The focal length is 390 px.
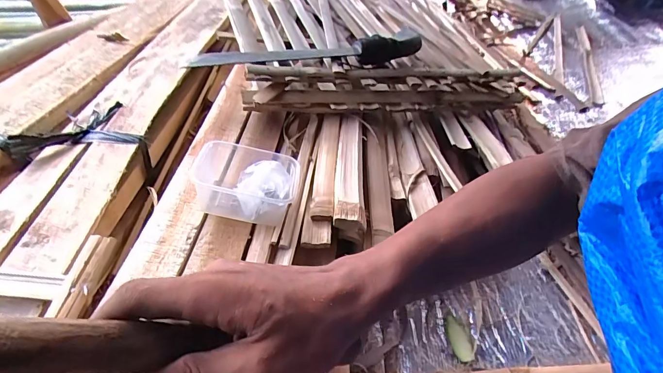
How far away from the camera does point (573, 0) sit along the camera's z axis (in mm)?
1367

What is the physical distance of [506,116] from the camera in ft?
2.401

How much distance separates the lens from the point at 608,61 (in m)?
1.028

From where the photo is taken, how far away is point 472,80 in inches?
25.95

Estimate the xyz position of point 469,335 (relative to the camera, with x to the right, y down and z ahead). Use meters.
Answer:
(0.174, 0.188, 0.488)

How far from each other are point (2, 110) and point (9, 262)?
0.772 ft

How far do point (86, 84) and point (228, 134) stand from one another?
0.223 metres

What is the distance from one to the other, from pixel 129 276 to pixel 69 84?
34.4 centimetres

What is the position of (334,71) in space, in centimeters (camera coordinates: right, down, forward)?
(0.4, -16.7, 56.0)

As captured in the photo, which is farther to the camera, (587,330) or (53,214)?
(587,330)

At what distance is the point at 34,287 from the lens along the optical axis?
316 mm

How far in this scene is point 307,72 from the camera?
55.3 centimetres

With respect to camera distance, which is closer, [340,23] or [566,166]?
[566,166]

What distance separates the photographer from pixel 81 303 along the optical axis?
0.316 meters

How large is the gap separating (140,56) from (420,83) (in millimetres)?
471

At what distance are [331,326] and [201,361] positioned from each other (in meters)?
0.064

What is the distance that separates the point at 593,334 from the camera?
49.5 cm

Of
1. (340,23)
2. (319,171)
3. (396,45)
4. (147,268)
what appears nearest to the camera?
(147,268)

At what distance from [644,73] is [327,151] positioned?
3.135 feet

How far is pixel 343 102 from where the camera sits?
57.3 centimetres

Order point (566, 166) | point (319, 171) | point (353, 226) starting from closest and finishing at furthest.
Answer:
point (566, 166) → point (353, 226) → point (319, 171)

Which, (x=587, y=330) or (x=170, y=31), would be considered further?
(x=170, y=31)

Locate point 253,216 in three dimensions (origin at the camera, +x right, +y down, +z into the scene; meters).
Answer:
(-0.083, 0.032, 0.410)
